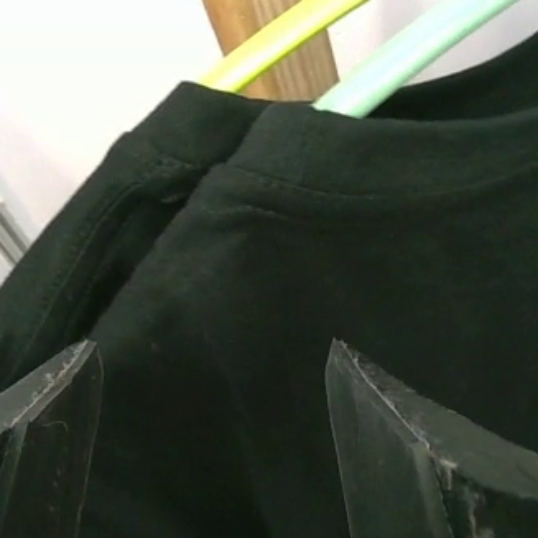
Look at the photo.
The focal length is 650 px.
Input: Along the gripper's pointing direction, would the t-shirt at (528, 236) lie beyond a 6 cm advance? Return a boolean.
Output: false
Input: how far left-right is the t-shirt at (528, 236) relative to the hand
Tell me briefly.
Output: Looks like 8.7 cm right.
